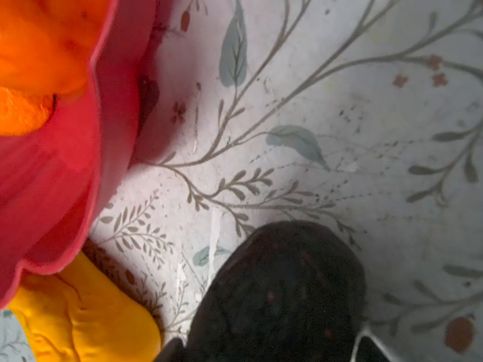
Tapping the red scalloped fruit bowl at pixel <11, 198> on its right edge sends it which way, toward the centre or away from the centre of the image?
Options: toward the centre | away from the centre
away from the centre
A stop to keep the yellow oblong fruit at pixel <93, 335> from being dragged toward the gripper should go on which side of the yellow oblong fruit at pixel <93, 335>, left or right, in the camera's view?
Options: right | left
right
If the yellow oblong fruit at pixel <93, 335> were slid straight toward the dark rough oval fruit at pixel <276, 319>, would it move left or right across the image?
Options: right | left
right
